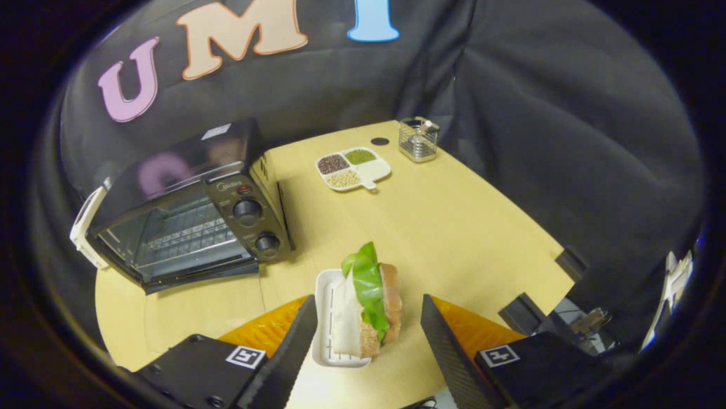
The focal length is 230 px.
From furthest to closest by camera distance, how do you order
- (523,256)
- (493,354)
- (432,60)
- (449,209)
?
(432,60) → (449,209) → (523,256) → (493,354)

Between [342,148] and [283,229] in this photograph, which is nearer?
[283,229]

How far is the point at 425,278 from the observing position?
1.004ft

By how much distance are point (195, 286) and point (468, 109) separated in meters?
1.078

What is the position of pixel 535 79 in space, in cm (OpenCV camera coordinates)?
(56.8, -49.3, 48.6)

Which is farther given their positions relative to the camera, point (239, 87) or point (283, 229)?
point (239, 87)

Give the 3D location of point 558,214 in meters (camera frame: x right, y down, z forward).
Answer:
(0.722, 0.038, 0.621)

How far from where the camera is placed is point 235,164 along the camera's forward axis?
0.232 meters

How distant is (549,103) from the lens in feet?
1.602

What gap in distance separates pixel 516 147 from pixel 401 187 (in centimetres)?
56.7

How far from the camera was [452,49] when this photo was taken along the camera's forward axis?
0.637 metres

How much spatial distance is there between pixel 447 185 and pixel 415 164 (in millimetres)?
114

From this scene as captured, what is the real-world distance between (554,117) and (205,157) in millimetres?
911

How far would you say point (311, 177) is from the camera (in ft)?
1.736

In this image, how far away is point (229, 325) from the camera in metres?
0.251

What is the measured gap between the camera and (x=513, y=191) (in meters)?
0.784

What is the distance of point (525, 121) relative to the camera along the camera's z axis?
60.9 centimetres

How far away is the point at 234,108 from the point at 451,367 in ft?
2.474

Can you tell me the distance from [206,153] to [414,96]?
734 mm

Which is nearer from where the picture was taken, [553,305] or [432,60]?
[553,305]

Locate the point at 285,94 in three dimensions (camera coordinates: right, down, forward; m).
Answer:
(-0.235, -0.375, 0.580)

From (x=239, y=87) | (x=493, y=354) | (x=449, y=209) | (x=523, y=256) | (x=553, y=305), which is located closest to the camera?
(x=493, y=354)

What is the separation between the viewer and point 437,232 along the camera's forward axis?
0.381 m
